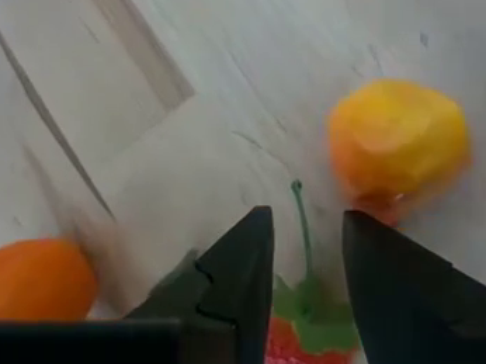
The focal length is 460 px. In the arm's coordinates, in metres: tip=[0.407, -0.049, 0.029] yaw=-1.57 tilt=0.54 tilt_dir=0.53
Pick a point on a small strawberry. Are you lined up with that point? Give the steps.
Small strawberry: pixel (297, 347)
Where the gripper would land: (319, 223)
Offset right in the picture ≈ -0.005 m
Offset up in the picture ≈ -0.030 m
Picture right, in the arm's axes = (cos(yaw), sin(yaw)) = (cos(-1.57), sin(-1.57)) = (0.001, -1.000)
Picture up, in the arm's axes = (-sin(yaw), cos(yaw)) = (1.000, 0.001)
Move = offset right × picture right + offset up × picture up = -0.005 × (0.001, -1.000) + (-0.030) × (1.000, 0.001) = (-0.030, 0.005) m
Target = tip + move = (0.407, -0.049) + (-0.030, 0.005) = (0.377, -0.044) m
Length of the move = √((-0.030)² + 0.005²) = 0.030 m
Lined up (within 0.02 m)? 0.030 ≥ 0.02, so no
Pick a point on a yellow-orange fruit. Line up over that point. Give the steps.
Yellow-orange fruit: pixel (396, 146)
Where the gripper would land: (319, 223)
Offset right in the picture ≈ 0.021 m
Offset up in the picture ≈ 0.017 m
Picture right, in the arm's axes = (cos(yaw), sin(yaw)) = (cos(-1.57), sin(-1.57)) = (0.001, -1.000)
Picture up, in the arm's axes = (-sin(yaw), cos(yaw)) = (1.000, 0.001)
Move = offset right × picture right + offset up × picture up = 0.021 × (0.001, -1.000) + 0.017 × (1.000, 0.001) = (0.017, -0.021) m
Target = tip + move = (0.407, -0.049) + (0.017, -0.021) = (0.424, -0.070) m
Length of the move = √(0.017² + (-0.021)²) = 0.027 m
Lined up already (within 0.02 m)? 0.027 ≥ 0.02, so no
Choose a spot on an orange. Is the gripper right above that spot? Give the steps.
Orange: pixel (6, 281)
Where the gripper would land: (319, 223)
Offset right in the picture ≈ -0.072 m
Offset up in the picture ≈ -0.013 m
Picture right, in the arm's axes = (cos(yaw), sin(yaw)) = (cos(-1.57), sin(-1.57)) = (0.001, -1.000)
Picture up, in the arm's axes = (-sin(yaw), cos(yaw)) = (1.000, 0.001)
Move = offset right × picture right + offset up × picture up = -0.072 × (0.001, -1.000) + (-0.013) × (1.000, 0.001) = (-0.013, 0.072) m
Target = tip + move = (0.407, -0.049) + (-0.013, 0.072) = (0.394, 0.023) m
Length of the move = √((-0.013)² + 0.072²) = 0.073 m
Lined up (within 0.02 m)? 0.073 ≥ 0.02, so no
